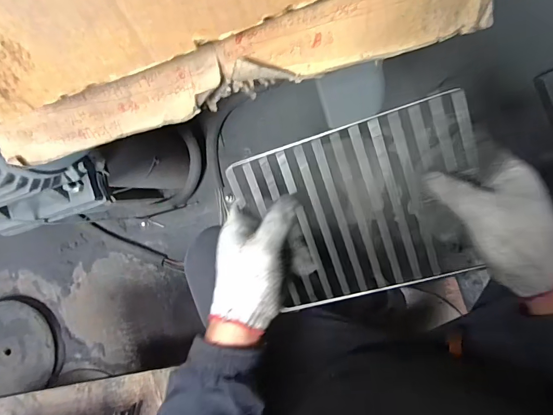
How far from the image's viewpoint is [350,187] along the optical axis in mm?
401

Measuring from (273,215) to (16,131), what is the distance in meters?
0.235

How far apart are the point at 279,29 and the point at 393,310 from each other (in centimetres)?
71.3

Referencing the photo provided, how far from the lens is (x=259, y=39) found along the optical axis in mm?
246

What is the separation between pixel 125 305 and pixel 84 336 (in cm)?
17.7

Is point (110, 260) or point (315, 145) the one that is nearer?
point (315, 145)

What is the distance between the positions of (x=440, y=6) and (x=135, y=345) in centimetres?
112.5

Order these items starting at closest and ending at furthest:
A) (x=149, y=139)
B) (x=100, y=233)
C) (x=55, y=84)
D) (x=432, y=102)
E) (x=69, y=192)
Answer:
(x=55, y=84)
(x=432, y=102)
(x=69, y=192)
(x=149, y=139)
(x=100, y=233)

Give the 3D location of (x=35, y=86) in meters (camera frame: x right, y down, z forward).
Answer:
(-0.140, -0.070, 0.222)

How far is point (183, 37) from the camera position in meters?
0.214

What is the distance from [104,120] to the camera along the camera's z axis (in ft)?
0.938

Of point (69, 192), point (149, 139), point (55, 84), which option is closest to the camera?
point (55, 84)

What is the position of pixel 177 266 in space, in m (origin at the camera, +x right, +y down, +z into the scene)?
(-0.278, 0.166, 1.068)

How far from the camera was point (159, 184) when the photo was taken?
87.7 centimetres

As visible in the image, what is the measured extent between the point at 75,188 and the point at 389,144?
0.412 m

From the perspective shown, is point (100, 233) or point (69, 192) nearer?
point (69, 192)

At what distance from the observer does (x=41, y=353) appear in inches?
43.67

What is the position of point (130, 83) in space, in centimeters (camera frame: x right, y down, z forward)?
(-10.1, -8.6, 26.4)

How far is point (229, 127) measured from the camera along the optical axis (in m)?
1.007

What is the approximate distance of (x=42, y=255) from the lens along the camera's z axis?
1.138m

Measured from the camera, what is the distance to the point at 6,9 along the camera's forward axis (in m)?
0.188

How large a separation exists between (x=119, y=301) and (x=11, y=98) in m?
0.992

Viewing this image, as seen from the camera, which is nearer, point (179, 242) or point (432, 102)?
point (432, 102)
